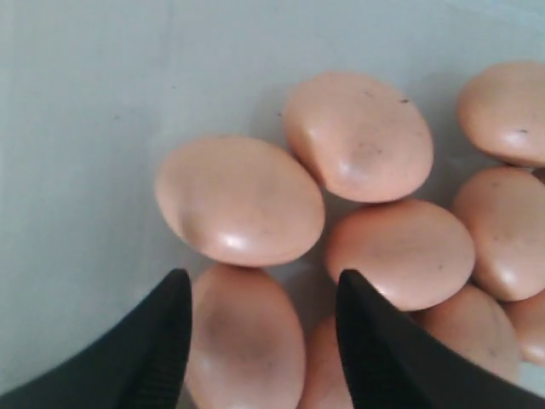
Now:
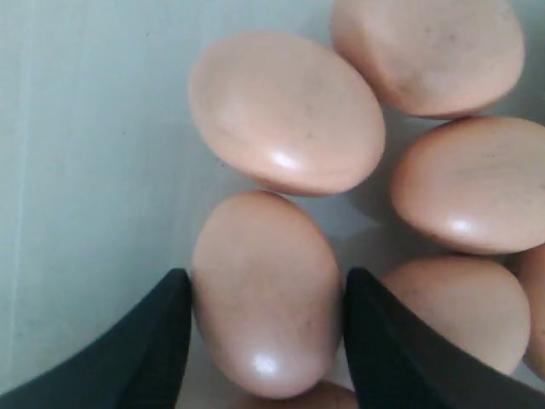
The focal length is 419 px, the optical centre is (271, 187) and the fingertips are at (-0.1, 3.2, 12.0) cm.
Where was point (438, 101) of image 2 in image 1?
[366, 194]
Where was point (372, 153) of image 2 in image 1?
[314, 233]
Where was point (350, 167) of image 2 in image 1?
[297, 246]
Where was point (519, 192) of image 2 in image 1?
[425, 266]
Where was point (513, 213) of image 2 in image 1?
[421, 281]
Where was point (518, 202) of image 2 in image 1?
[424, 273]
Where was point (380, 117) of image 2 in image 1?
[320, 202]
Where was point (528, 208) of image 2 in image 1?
[431, 277]
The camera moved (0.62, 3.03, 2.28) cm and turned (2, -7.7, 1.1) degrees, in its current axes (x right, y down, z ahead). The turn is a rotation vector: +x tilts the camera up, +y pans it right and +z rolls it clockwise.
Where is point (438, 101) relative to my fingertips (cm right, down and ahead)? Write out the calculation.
Same point in image 1: (366, 194)
Lens distortion: small
With the camera's turn undone = (366, 194) rotated by (-2, 7.7, -1.1) degrees = (428, 207)
Disparity in y = 207 − 101 = 106 px
Pixels from centre = 207 − 187 = 20 px
Depth = (focal length × move down − pixels from centre × move ahead) ÷ disparity = (419 × 3.03 − 20 × 2.28) ÷ 106 = (1269.57 − 45.6) ÷ 106 = 1223.97 ÷ 106 = 11.5 cm
Right of the camera = (x − centre x) × depth ÷ focal length = (438 − 271) × 11.5 ÷ 419 = 4.6 cm
Down from the camera = (y − centre y) × depth ÷ focal length = (101 − 187) × 11.5 ÷ 419 = -2.4 cm
From the fingertips = (right, down, depth) − fingertips = (4.6, -2.4, 11.5) − (-0.1, 3.2, 12.0) = (4.7, -5.6, -0.5) cm
Is that point where the fingertips would close? no
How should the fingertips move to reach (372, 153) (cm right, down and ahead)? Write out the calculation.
Same point in image 1: (314, 233)
Lens distortion: small
With the camera's turn undone = (314, 233) rotated by (-2, 7.7, -1.1) degrees = (373, 248)
Disparity in y = 248 − 153 = 95 px
Pixels from centre = 248 − 187 = 61 px
Depth = (focal length × move down − pixels from centre × move ahead) ÷ disparity = (419 × 3.03 − 61 × 2.28) ÷ 95 = (1269.57 − 139.08) ÷ 95 = 1130.49 ÷ 95 = 11.9 cm
Right of the camera = (x − centre x) × depth ÷ focal length = (372 − 271) × 11.9 ÷ 419 = 2.9 cm
Down from the camera = (y − centre y) × depth ÷ focal length = (153 − 187) × 11.9 ÷ 419 = -1.0 cm
From the fingertips = (right, down, depth) − fingertips = (2.9, -1.0, 11.9) − (-0.1, 3.2, 12.0) = (3.0, -4.2, -0.1) cm
Is that point where the fingertips would close? no
